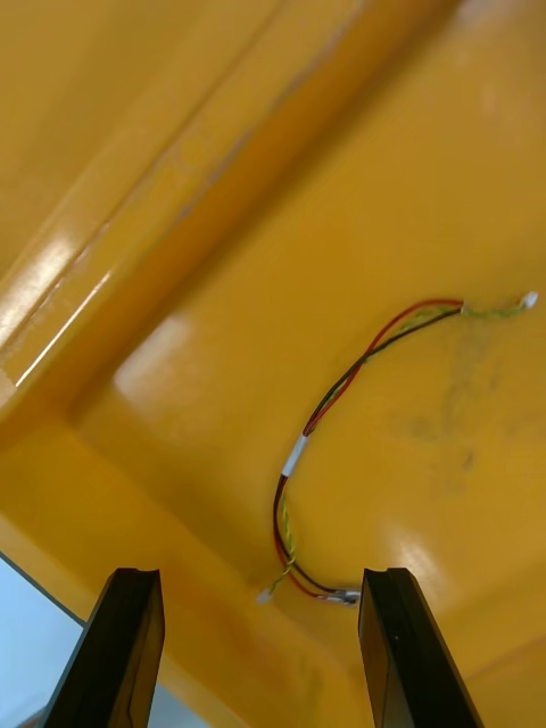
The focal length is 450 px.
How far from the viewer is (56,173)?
0.20m

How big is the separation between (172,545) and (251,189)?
180mm

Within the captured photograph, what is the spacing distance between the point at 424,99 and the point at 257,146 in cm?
8.3

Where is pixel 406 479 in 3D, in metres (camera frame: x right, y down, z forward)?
(0.071, 0.057, 0.220)

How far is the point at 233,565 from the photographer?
9.86 inches

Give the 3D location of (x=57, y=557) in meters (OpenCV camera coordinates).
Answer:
(-0.086, 0.081, 0.185)

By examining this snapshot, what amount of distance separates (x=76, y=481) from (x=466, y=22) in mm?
254

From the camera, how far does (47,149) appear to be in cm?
19.7

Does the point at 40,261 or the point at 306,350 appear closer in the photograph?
the point at 40,261

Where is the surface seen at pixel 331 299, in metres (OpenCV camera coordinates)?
(0.030, -0.028, 0.201)

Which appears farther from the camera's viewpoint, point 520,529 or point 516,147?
point 520,529

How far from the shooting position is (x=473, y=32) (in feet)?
0.54

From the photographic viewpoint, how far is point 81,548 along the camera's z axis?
0.642 feet

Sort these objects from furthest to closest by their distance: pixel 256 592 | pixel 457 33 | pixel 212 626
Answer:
1. pixel 256 592
2. pixel 212 626
3. pixel 457 33

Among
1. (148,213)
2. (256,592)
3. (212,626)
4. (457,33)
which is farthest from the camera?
(256,592)

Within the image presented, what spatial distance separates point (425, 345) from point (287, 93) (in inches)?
4.77

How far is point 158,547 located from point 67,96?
0.21 metres

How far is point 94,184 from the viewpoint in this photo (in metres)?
0.14

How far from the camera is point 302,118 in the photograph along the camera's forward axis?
151 millimetres

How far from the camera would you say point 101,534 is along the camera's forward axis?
0.683 feet

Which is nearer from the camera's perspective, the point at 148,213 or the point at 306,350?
the point at 148,213

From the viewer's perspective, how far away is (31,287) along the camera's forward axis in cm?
14.8

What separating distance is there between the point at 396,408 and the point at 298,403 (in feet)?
0.15
